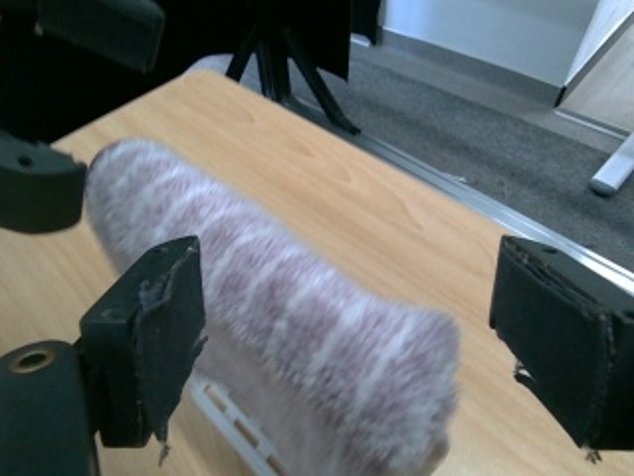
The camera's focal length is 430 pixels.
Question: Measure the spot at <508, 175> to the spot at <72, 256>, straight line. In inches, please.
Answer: 47.7 in

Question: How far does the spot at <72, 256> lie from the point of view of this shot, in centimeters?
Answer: 37.5 cm

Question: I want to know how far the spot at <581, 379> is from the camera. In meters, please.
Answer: 0.072 m

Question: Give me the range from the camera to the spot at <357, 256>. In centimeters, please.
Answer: 35.9 cm

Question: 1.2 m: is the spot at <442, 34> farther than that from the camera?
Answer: Yep

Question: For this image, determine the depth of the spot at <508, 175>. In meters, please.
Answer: 1.280 m

